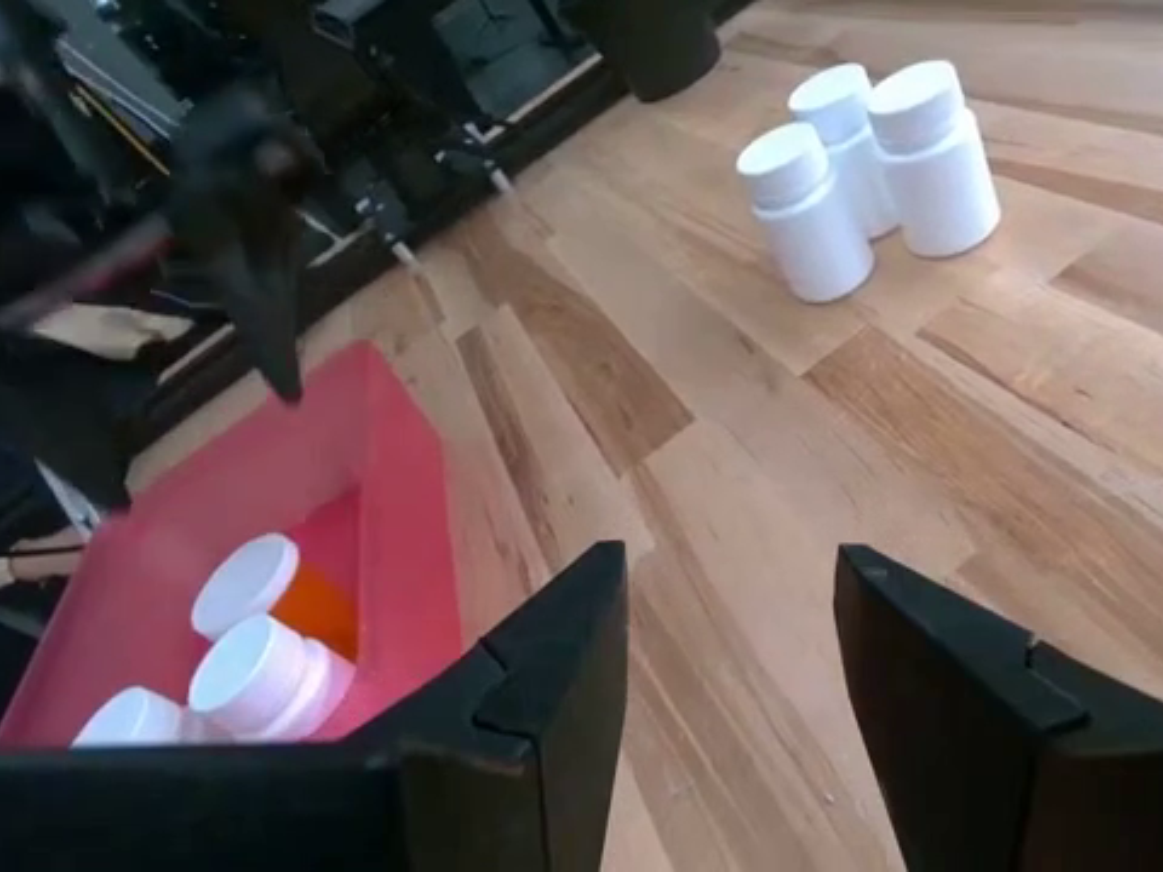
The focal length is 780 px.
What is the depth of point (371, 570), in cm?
27.8
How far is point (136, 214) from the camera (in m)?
0.28
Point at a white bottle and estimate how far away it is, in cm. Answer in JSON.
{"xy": [921, 117], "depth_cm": 29.9}
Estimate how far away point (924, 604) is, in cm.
8.3
